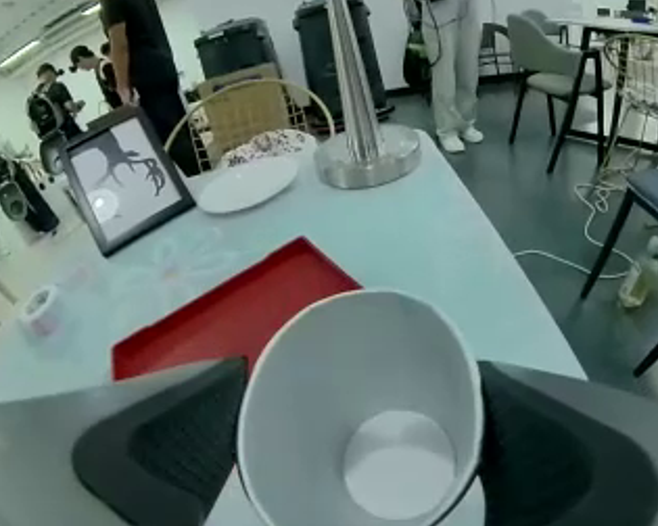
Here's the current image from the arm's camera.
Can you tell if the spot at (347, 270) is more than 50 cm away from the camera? No.
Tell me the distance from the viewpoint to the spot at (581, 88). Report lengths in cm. Around 105.1 cm.
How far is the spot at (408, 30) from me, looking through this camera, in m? Around 2.317 m.
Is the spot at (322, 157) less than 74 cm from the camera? Yes.
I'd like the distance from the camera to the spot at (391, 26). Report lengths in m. Around 2.303 m.
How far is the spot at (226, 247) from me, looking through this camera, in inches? Around 13.7 in.
